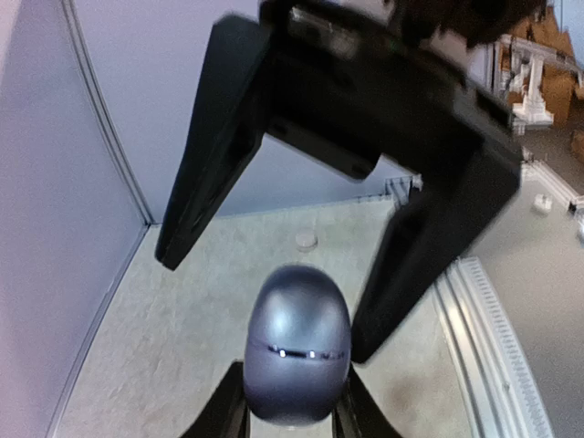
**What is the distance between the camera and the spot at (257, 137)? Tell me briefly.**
It's about 4.9 inches away.

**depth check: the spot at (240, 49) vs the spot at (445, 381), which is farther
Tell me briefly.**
The spot at (445, 381), it's more distant.

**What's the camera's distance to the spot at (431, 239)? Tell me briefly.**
About 3.2 inches.

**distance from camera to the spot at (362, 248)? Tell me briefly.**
The spot at (362, 248) sits about 25.9 inches away.

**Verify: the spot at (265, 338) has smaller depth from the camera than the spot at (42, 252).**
Yes

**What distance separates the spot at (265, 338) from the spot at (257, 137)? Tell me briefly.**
About 3.2 inches apart.

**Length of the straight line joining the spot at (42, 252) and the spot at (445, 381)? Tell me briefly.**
Just about 30.4 inches.

